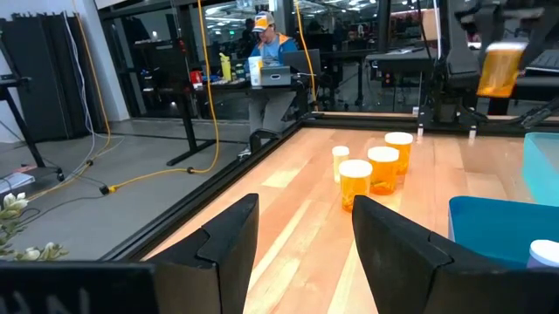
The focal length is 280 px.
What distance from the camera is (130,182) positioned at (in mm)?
2643

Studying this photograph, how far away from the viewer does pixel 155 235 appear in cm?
36.7

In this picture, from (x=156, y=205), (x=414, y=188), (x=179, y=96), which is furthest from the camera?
(x=179, y=96)

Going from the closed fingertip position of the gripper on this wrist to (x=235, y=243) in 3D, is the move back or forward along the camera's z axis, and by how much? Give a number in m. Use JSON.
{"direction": "back", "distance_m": 0.038}

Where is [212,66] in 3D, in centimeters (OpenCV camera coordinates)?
(-63.5, -85.2, 257.8)

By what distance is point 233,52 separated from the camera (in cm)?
271.4

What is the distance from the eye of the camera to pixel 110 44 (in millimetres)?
3977

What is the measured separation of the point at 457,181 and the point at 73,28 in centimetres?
482.0

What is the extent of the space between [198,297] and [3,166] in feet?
14.425

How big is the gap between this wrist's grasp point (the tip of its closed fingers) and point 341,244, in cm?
25.7

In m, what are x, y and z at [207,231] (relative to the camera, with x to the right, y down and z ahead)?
(-0.019, 0.019, 0.074)

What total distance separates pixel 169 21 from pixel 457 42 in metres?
3.819

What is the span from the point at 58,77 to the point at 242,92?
297.6 cm

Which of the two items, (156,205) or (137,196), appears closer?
(156,205)

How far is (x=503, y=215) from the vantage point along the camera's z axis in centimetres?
28.8

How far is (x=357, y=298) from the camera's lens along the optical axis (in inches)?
10.67

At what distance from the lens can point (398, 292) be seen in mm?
72

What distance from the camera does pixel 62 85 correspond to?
371.5 cm

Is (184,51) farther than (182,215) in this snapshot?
Yes

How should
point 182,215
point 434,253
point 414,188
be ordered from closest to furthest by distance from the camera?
point 434,253 < point 182,215 < point 414,188

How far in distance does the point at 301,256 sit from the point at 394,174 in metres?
0.202

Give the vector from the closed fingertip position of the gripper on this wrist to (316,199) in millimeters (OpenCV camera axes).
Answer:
(44, 44, 339)

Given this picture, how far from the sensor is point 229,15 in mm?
3085

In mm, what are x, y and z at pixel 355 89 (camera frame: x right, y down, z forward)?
(821, -794, 3182)

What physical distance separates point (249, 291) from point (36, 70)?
4.703 m

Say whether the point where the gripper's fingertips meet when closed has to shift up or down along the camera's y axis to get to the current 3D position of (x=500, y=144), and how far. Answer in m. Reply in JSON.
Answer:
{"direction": "up", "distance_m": 0.051}
